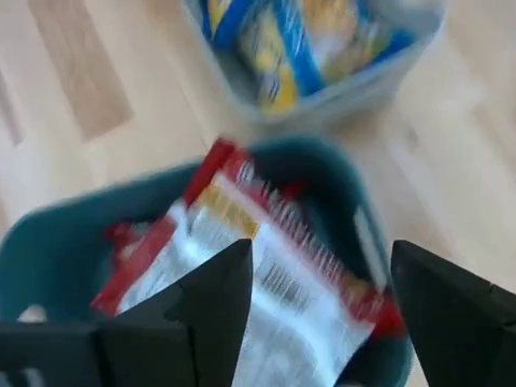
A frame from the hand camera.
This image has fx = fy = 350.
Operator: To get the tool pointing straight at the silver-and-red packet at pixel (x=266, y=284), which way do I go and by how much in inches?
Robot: 0.9 inches to the left and 1.9 inches down.
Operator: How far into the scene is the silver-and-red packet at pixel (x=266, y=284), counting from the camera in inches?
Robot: Approximately 6.9 inches.
